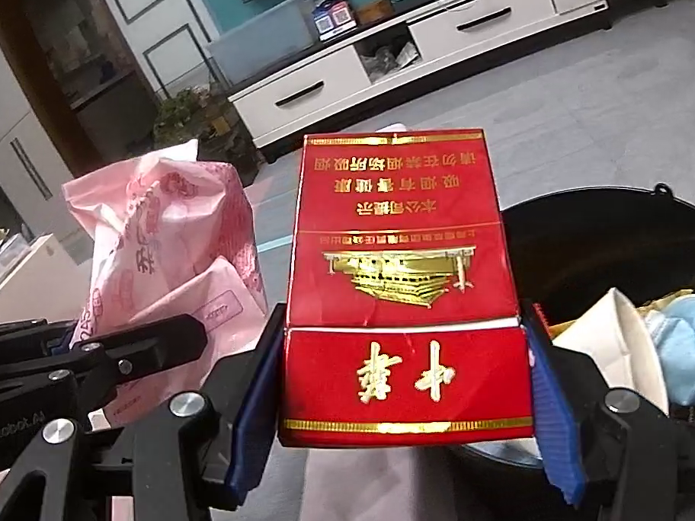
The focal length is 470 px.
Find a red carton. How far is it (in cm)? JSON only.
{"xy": [408, 346], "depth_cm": 10.2}
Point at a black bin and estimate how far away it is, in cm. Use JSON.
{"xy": [573, 244], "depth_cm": 35.4}
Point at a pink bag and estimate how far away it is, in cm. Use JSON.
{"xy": [167, 219], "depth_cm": 17.1}
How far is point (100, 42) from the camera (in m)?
2.592
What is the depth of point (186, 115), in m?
2.074
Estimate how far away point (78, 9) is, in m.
2.388
